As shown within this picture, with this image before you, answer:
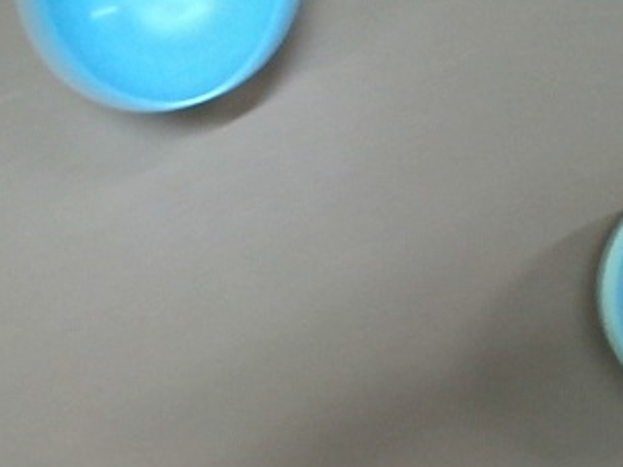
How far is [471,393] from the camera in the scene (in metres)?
0.47

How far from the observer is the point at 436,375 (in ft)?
1.54

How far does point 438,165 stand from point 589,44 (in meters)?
0.10

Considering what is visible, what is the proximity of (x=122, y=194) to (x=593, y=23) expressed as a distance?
279 mm

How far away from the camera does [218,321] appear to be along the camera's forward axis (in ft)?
1.53

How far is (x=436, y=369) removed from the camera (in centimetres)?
47.1

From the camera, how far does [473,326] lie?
0.47 meters

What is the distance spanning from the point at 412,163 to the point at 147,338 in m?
0.18

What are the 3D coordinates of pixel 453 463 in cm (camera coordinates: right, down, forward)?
(8.5, 13.8, 47.2)

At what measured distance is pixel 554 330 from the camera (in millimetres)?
472

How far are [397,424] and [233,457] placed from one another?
10.1 cm

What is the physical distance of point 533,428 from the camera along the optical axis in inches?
18.63

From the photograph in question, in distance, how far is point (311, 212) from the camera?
0.47m

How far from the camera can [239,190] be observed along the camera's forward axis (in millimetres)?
465

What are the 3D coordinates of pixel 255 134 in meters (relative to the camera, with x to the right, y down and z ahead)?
(-0.032, -0.055, 0.465)

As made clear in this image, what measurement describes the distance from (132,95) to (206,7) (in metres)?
0.07

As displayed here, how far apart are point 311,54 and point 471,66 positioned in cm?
9.0

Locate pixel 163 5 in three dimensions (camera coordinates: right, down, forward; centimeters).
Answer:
(-8.2, -12.4, 45.2)
